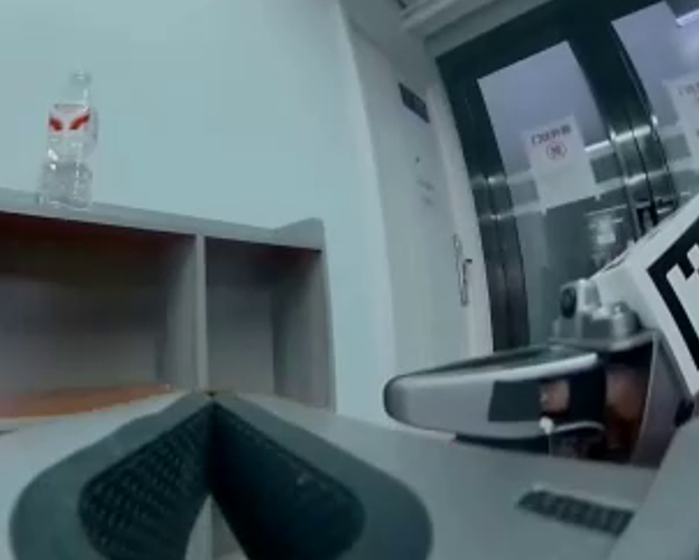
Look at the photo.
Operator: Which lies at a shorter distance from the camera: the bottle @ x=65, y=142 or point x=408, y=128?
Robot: The nearer one is the bottle @ x=65, y=142.
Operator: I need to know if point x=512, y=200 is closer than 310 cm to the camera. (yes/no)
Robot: yes
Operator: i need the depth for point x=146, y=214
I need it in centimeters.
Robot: Point x=146, y=214 sits about 44.5 cm away.
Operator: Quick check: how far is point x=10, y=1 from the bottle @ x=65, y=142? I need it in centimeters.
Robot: The distance is about 33.0 cm.
